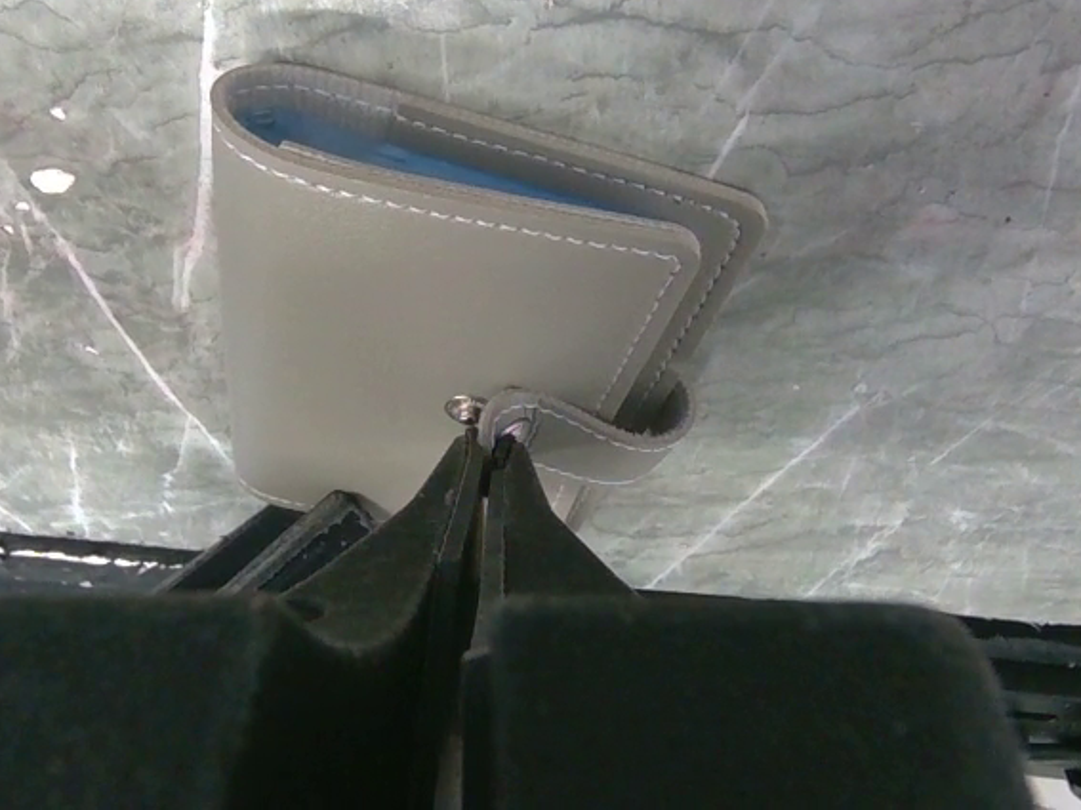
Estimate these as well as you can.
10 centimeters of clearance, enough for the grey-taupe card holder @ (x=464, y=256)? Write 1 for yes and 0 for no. 1
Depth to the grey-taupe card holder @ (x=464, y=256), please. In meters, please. From the lens, the grey-taupe card holder @ (x=464, y=256) is about 0.122 meters away.
